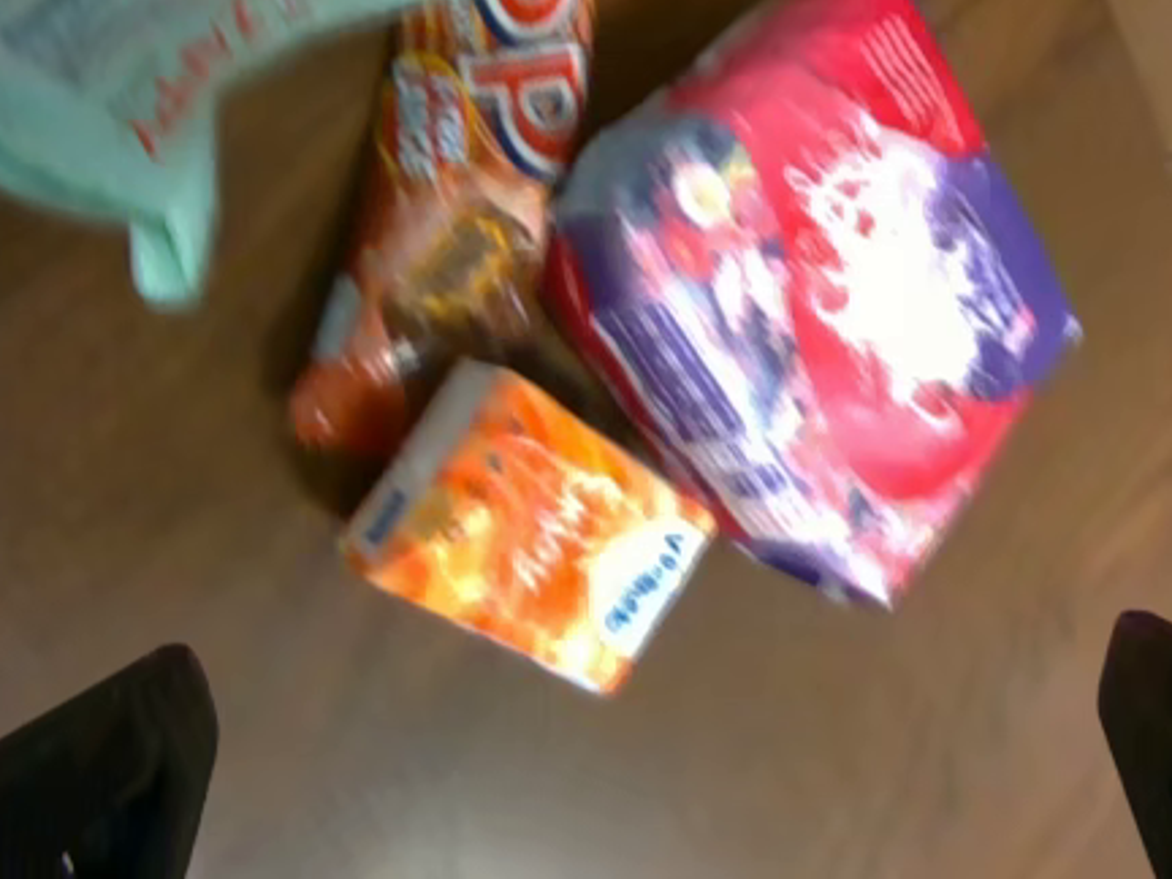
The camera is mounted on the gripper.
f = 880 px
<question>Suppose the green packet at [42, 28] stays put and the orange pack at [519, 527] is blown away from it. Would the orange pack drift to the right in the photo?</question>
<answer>yes</answer>
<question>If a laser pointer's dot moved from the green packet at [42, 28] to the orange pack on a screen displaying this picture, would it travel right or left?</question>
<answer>right</answer>
